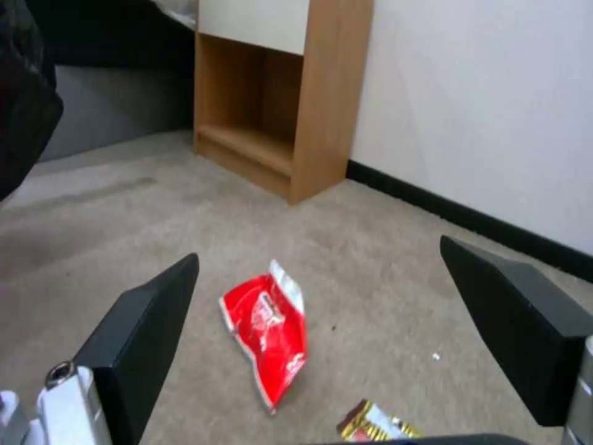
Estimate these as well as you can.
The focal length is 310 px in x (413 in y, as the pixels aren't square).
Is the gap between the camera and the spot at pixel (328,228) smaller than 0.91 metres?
yes
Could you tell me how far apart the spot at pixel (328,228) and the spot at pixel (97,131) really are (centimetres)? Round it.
68 centimetres
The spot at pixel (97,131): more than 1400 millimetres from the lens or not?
no
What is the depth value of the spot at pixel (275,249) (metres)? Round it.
0.61 metres
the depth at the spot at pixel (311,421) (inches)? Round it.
13 inches
